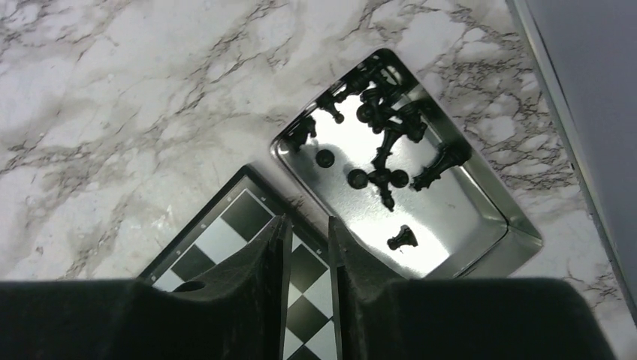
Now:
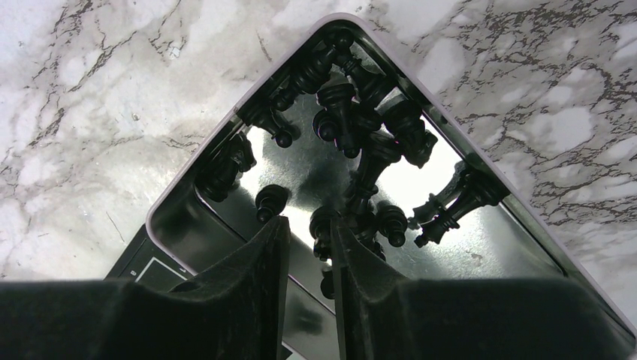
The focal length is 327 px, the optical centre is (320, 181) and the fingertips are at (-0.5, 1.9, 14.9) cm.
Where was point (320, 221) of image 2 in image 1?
[353, 172]
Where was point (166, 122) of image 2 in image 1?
[266, 106]
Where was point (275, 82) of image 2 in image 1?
[338, 86]
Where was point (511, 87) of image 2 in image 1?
[468, 102]
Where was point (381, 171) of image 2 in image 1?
[396, 140]
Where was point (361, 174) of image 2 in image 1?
[383, 141]
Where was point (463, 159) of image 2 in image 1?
[442, 141]
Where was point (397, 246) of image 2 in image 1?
[402, 187]
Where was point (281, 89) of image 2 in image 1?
[340, 91]
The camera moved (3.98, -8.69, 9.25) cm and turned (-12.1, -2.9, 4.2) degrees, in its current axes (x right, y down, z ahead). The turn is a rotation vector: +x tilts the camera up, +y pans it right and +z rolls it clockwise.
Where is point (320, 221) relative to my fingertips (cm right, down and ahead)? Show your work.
In image 1: (353, 172)
Lens distortion: small
Corrected for the turn = (353, 172) rotated by (12.1, 2.9, -4.2) degrees = (368, 98)
Disparity in y = 98 - 221 = -123 px
Pixels from centre = 98 - 181 = -83 px
Depth = (focal length * move down - pixels from centre * move ahead) / disparity = (327 * (-8.69) - (-83) * 9.25) / (-123) = (-2841.63 - (-767.75)) / (-123) = -2073.88 / (-123) = 16.9 cm
Right of the camera = (x - centre x) * depth / focal length = (320 - 320) * 16.9 / 327 = 0.0 cm
Down from the camera = (y - centre y) * depth / focal length = (221 - 181) * 16.9 / 327 = 2.1 cm
Offset = (right, down, depth) - fingertips = (0.0, 2.1, 16.9) - (-0.5, 1.9, 14.9) = (0.5, 0.2, 2.0) cm
Between the fingers? maybe
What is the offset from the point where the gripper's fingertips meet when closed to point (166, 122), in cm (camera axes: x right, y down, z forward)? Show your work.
In image 1: (266, 106)
Lens distortion: small
Corrected for the turn = (266, 106) rotated by (12.1, 2.9, -4.2) degrees = (271, 33)
Disparity in x = 271 - 166 = 105 px
Pixels from centre = 271 - 320 = -49 px
Depth = (focal length * move right - pixels from centre * move ahead) / disparity = (327 * 3.98 - (-49) * 9.25) / 105 = (1301.46 - (-453.25)) / 105 = 1754.71 / 105 = 16.7 cm
Right of the camera = (x - centre x) * depth / focal length = (166 - 320) * 16.7 / 327 = -7.9 cm
Down from the camera = (y - centre y) * depth / focal length = (122 - 181) * 16.7 / 327 = -3.0 cm
Offset = (right, down, depth) - fingertips = (-7.9, -3.0, 16.7) - (-0.5, 1.9, 14.9) = (-7.4, -4.9, 1.8) cm
Between the fingers? no
